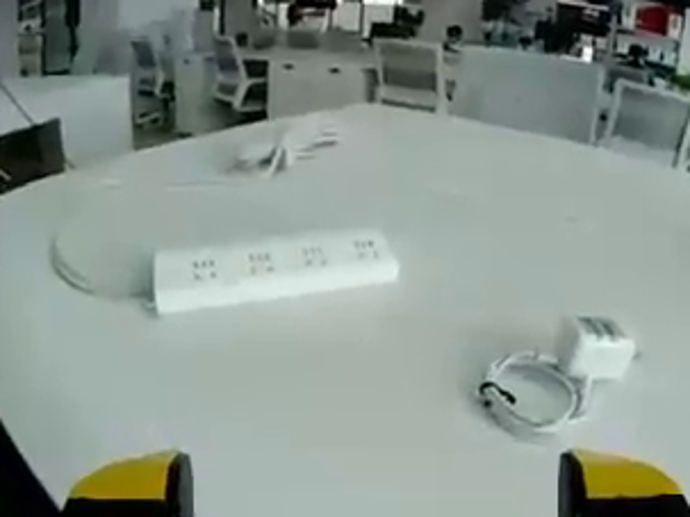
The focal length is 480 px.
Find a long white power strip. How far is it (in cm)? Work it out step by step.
Pixel: (288, 267)
Edge pixels: (153, 284), (392, 251)
Apparent size = √((392 - 153)² + (284 - 251)²) = 241 px
Physical size ≈ 19.8 cm
Distance = focal length · physical size / apparent size = 480 · 19.8 / 241 = 39.4 cm
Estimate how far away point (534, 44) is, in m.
4.706
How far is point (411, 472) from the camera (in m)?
0.234
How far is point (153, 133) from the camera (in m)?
3.635
